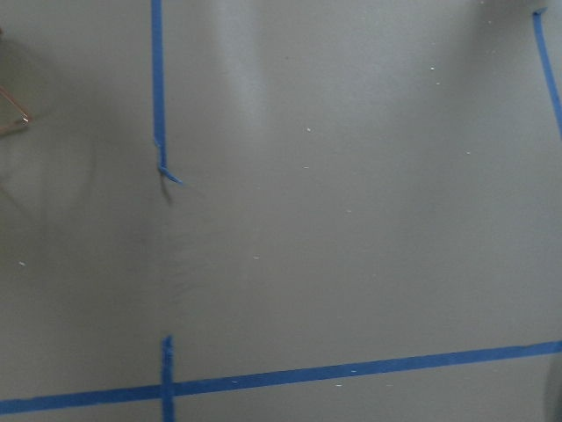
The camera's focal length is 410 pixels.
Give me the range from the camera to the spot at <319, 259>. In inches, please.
I'd say 13.8 inches.
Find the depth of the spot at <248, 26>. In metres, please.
About 0.395 metres.
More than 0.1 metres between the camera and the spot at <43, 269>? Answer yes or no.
yes
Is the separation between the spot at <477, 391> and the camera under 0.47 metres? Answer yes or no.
yes
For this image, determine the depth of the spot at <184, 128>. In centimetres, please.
Roughly 36.3 centimetres from the viewpoint.
